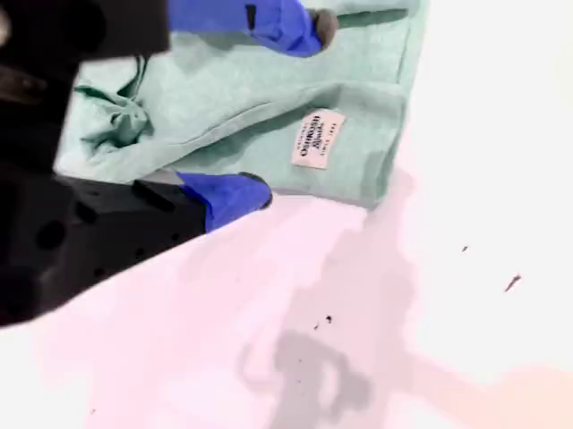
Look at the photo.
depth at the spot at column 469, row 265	5.3 inches
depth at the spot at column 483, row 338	5.2 inches
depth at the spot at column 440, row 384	5.5 inches
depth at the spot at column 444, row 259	5.5 inches
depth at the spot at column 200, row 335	8.2 inches
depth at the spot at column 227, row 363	7.8 inches
